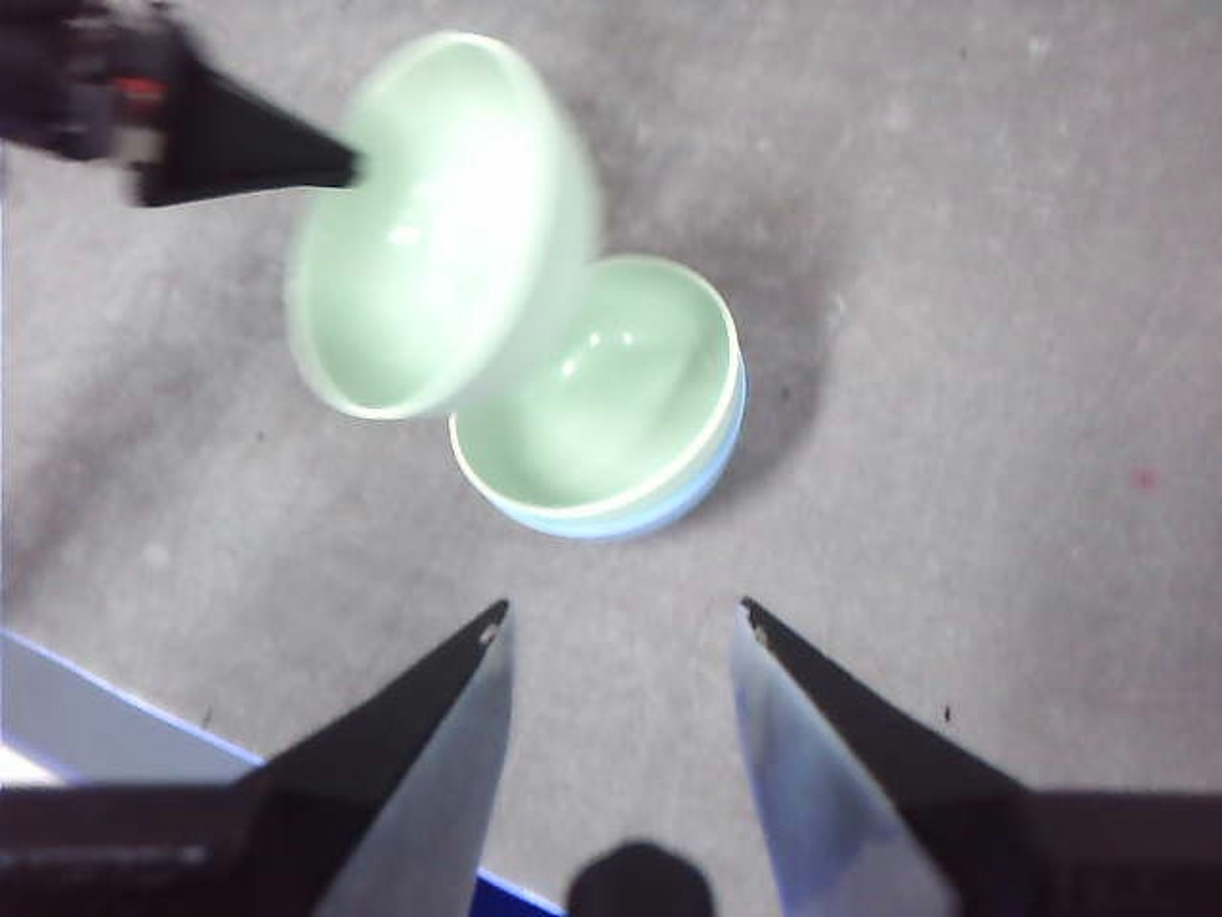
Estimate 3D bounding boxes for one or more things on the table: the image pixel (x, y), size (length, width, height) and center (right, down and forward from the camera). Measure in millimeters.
light blue bowl: [652, 518], [118, 36, 63], [21, 19, 387] mm

